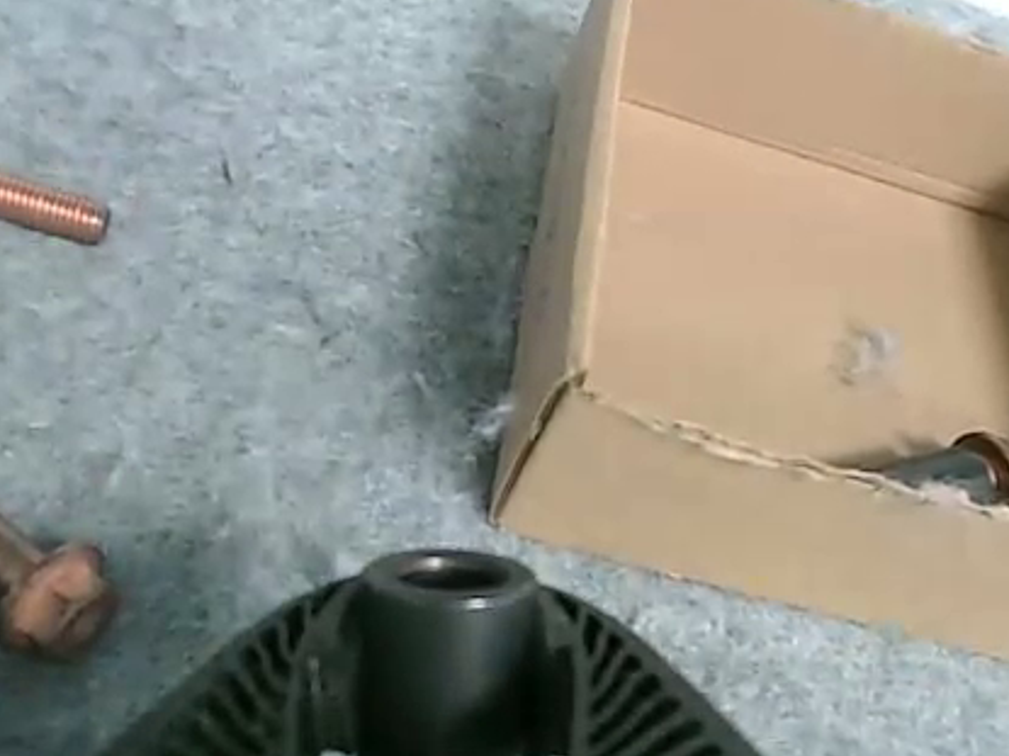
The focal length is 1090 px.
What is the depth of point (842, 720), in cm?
21.4
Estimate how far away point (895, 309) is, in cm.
29.1
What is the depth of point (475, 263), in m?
0.261
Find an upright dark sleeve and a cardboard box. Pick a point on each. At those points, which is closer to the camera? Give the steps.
Upright dark sleeve: pixel (441, 740), depth: about 10.6 cm
Cardboard box: pixel (844, 574), depth: about 21.2 cm
Depths: 10.6 < 21.2
Closer to the camera: upright dark sleeve
